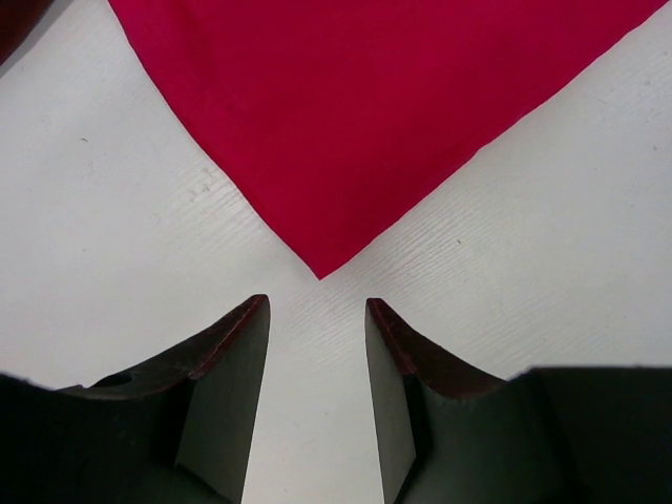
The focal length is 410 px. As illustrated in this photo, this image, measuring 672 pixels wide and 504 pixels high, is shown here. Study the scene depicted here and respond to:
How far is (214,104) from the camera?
248 millimetres

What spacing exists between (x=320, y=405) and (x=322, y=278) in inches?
3.89

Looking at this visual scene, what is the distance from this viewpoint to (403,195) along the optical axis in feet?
0.85

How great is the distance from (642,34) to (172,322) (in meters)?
0.34

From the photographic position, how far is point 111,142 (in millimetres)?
260

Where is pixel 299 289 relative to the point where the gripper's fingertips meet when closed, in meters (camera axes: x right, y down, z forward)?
(-0.016, 0.004, 0.131)

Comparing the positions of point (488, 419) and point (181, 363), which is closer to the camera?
point (488, 419)

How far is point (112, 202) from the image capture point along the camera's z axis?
0.27m

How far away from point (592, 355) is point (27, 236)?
15.75 inches

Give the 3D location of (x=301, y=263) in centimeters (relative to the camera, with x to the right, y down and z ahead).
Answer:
(-2.0, 0.3, 27.6)

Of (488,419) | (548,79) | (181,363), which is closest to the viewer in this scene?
(488,419)

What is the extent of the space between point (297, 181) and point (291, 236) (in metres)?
0.04

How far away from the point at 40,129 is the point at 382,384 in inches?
10.81

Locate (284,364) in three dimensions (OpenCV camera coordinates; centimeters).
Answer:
(-3.4, 7.7, 29.6)

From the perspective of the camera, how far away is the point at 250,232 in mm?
272

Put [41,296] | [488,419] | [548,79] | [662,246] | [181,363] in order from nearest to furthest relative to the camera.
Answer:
[488,419], [181,363], [548,79], [662,246], [41,296]

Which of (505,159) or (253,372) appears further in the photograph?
(505,159)

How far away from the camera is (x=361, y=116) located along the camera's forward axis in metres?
0.25

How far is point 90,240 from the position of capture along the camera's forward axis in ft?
0.91

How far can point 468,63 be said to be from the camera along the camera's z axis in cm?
23.6

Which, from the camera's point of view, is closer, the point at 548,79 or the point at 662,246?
the point at 548,79

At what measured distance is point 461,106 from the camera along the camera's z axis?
9.55 inches

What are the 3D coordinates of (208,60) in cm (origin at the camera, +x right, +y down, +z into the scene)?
(-7.3, -11.8, 24.2)

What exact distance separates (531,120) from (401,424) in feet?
0.75

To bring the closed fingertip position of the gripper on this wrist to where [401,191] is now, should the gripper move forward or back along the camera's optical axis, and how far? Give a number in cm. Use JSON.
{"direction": "forward", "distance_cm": 10.9}

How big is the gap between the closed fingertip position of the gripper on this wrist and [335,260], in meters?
0.12

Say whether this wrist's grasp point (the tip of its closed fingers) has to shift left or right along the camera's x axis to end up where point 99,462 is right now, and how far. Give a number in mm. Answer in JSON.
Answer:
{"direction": "left", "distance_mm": 22}
